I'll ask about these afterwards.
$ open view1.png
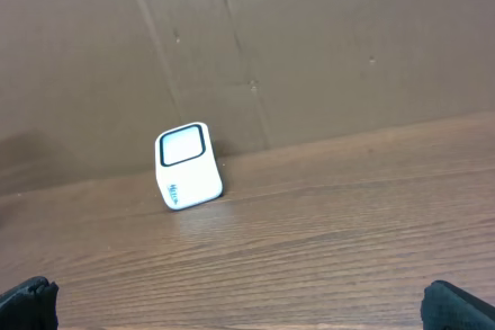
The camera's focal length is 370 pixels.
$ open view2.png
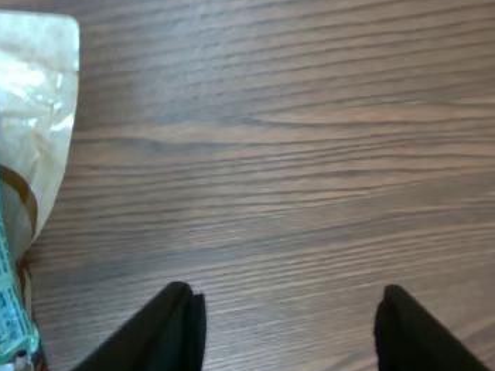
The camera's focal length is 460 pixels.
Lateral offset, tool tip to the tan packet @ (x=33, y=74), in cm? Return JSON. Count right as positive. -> {"right_cm": -11.8}
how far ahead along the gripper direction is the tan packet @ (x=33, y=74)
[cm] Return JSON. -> {"answer_cm": 14.0}
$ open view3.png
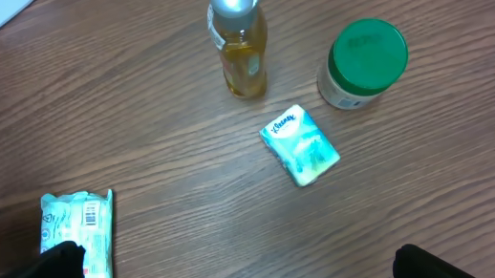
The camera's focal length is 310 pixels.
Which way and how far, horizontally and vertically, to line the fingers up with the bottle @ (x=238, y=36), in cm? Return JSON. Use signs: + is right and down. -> {"right_cm": -0.7, "down_cm": -5.0}
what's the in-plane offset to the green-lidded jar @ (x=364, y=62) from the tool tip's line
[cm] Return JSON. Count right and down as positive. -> {"right_cm": 10.1, "down_cm": -2.5}
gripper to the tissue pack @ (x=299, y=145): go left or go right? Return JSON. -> {"answer": "right"}
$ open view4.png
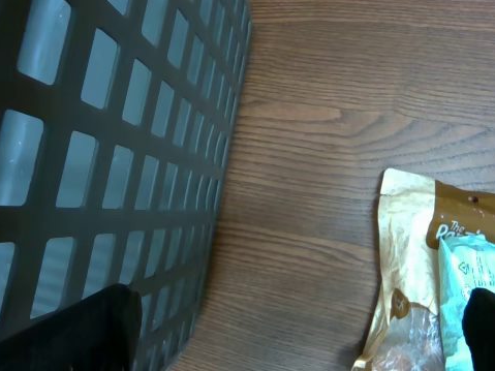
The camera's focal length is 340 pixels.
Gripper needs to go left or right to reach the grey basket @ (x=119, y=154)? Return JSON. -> {"answer": "left"}
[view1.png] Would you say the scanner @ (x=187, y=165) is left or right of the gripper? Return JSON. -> {"answer": "left"}
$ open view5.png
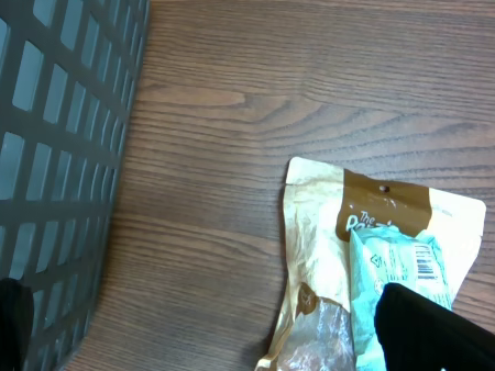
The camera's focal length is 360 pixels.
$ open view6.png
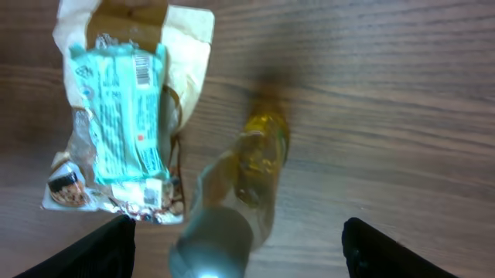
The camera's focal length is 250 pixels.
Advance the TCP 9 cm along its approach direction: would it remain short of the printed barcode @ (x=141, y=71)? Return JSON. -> {"answer": true}
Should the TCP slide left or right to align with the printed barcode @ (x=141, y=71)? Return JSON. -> {"answer": "left"}
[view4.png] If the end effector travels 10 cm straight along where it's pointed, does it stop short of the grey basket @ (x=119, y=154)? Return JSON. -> {"answer": false}
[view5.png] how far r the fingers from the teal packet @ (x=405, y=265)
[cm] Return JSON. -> {"answer_cm": 21.1}
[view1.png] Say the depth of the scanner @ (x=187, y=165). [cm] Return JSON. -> {"answer_cm": 53.1}
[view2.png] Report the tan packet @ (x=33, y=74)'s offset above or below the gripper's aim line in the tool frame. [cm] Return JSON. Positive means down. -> {"down_cm": -0.6}
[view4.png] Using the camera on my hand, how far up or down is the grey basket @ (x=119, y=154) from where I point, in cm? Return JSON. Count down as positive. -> {"down_cm": -2.3}
